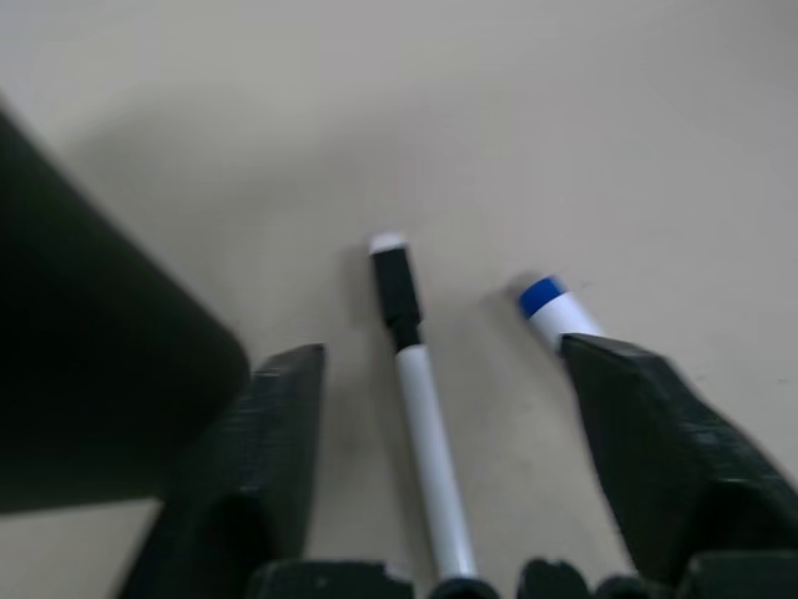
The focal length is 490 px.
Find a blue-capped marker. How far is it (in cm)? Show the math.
Pixel: (552, 311)
Endpoints: (539, 333), (578, 301)
Apparent size = √((578 - 539)² + (333 - 301)²) = 50 px
Real size ≈ 1.5 cm
Depth = focal length × real size / apparent size = 490 × 1.5 / 50 = 14.7 cm
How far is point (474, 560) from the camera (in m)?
0.125
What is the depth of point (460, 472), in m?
0.135
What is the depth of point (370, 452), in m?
0.140
